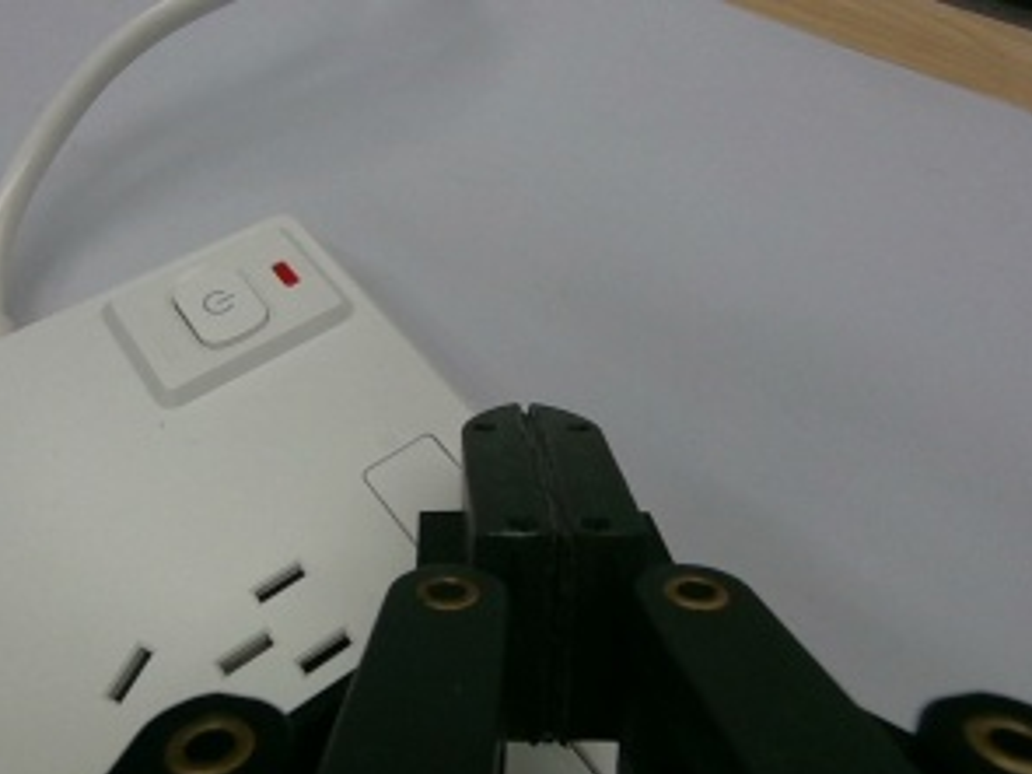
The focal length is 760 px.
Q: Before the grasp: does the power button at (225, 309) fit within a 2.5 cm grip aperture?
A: Yes.
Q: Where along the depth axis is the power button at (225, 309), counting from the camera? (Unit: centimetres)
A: 13.6 cm or so.
